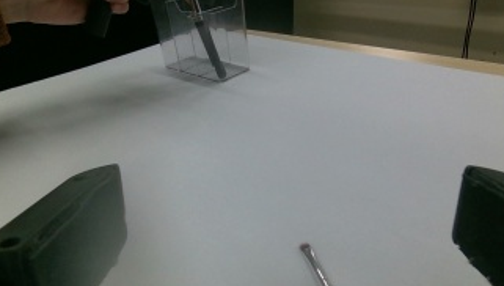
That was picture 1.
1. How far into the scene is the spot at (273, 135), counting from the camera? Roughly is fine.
12 inches
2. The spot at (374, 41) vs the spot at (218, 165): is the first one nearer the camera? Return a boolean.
False
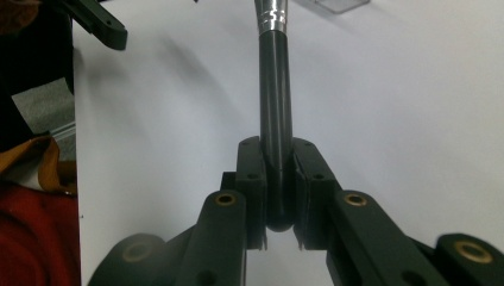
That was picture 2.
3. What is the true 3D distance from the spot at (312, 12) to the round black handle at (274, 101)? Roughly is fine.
11 inches
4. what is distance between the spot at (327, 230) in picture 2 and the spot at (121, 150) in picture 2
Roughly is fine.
8 inches
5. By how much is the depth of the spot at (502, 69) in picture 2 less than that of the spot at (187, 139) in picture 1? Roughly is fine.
4 inches
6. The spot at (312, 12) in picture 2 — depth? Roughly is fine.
13 inches
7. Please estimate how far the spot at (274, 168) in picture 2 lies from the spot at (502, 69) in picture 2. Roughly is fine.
10 inches
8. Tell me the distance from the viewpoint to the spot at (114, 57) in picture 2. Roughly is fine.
13 inches
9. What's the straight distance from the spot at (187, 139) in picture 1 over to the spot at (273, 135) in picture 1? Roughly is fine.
3 inches
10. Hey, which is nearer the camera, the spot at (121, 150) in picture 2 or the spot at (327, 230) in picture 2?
The spot at (327, 230) in picture 2
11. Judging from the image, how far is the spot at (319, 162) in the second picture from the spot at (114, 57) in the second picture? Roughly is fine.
13 inches
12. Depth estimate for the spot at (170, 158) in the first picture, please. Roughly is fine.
12 inches
